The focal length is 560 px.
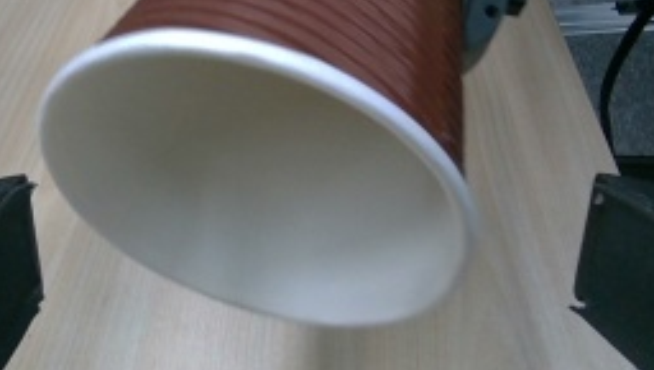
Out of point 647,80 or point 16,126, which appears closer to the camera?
point 16,126

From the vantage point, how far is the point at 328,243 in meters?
0.130

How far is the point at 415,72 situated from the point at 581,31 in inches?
49.36

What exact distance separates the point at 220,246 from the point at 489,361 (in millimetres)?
115

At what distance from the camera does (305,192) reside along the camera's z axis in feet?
0.430

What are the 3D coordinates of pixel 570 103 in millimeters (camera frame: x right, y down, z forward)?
(112, -39, 269)

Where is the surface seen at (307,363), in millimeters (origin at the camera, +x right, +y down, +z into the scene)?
(-7, 63, 202)

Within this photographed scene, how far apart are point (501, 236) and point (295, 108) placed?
5.31 inches

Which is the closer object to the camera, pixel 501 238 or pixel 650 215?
pixel 650 215

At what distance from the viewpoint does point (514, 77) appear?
0.281 meters

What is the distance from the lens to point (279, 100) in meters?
0.123

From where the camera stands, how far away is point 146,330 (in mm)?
211

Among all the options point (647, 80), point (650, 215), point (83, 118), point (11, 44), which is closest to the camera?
point (650, 215)

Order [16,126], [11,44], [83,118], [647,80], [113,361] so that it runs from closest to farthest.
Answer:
[83,118]
[113,361]
[16,126]
[11,44]
[647,80]

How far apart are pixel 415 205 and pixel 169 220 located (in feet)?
0.183

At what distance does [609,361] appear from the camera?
200 mm

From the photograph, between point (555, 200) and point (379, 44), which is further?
point (555, 200)

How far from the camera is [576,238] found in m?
0.227

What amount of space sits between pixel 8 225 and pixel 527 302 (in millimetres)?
186

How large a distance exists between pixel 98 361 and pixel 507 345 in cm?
14.8

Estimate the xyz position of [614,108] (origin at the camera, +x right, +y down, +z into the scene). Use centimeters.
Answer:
(53.1, -14.5, 109.0)

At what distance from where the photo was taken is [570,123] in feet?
0.861

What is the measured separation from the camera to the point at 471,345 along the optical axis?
204 mm
